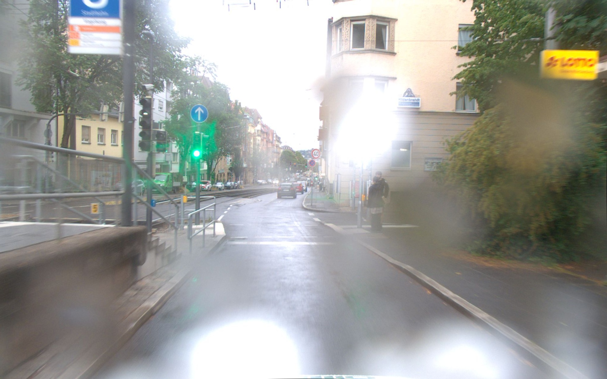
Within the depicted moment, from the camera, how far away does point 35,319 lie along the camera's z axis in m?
4.12

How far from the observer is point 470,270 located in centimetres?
856

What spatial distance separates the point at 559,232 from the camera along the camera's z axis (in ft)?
33.1

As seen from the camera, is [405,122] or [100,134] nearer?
[405,122]

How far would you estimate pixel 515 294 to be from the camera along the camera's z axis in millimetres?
6656

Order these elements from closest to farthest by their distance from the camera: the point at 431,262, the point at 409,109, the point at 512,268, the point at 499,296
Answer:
the point at 499,296, the point at 512,268, the point at 431,262, the point at 409,109

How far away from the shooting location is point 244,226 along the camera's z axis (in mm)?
17162

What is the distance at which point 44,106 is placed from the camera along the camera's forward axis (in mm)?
30872

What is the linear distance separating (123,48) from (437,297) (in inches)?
214

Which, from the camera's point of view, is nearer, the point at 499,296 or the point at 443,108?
the point at 499,296

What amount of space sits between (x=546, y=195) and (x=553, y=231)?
130 cm

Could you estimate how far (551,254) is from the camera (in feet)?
30.8

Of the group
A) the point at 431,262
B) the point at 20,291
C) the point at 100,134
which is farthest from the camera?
the point at 100,134

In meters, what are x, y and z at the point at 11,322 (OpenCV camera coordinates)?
(-2.19, 0.95, 3.76)

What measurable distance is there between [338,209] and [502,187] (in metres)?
17.7

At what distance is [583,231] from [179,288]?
7869 millimetres

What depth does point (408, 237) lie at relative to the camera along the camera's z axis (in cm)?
1395

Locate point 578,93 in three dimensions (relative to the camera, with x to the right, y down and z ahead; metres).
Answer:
(6.70, -2.19, 12.65)

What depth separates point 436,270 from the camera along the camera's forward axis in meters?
8.58

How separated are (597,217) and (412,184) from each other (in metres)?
19.2

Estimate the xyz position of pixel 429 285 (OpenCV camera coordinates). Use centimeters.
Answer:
(185, 145, 781)

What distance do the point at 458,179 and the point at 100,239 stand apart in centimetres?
764

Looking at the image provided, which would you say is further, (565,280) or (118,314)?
(565,280)
